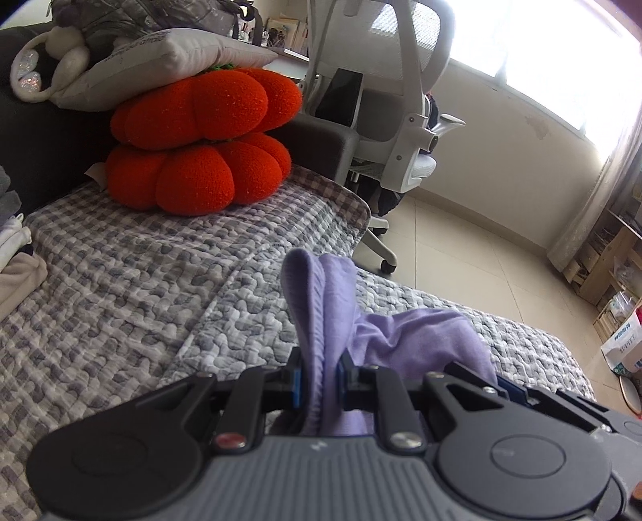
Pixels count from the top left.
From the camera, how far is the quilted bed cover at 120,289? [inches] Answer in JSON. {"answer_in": 12.1}
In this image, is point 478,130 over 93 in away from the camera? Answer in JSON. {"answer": false}
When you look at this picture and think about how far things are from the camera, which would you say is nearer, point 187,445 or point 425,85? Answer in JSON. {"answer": "point 187,445"}
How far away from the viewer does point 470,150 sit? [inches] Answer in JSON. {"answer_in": 71.0}
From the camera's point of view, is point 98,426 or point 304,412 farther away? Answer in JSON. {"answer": "point 304,412"}
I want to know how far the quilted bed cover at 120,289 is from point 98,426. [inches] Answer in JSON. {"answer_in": 12.3}
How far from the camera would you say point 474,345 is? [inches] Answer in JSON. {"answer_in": 7.1}
